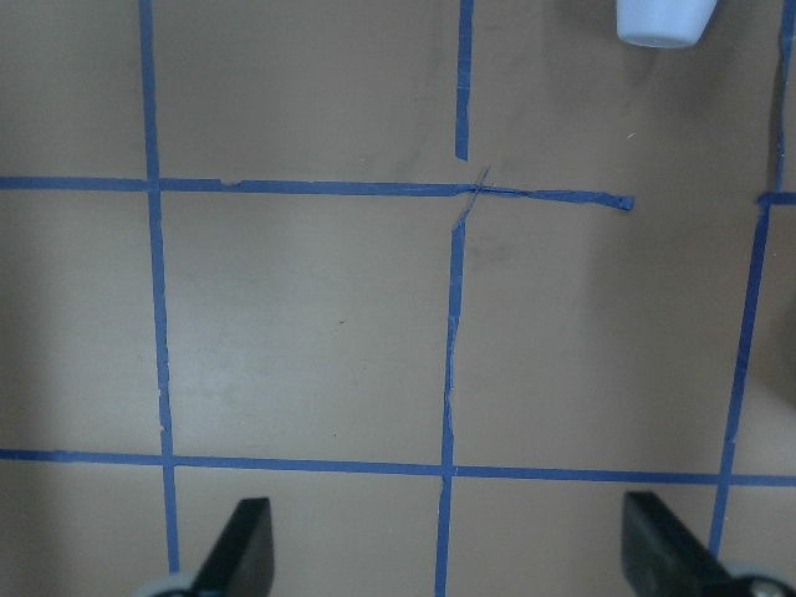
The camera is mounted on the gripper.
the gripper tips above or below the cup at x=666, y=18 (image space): below
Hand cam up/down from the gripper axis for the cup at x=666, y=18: up
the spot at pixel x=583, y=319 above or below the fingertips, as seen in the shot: above
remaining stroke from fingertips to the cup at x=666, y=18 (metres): 0.244
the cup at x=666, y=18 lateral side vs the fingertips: right
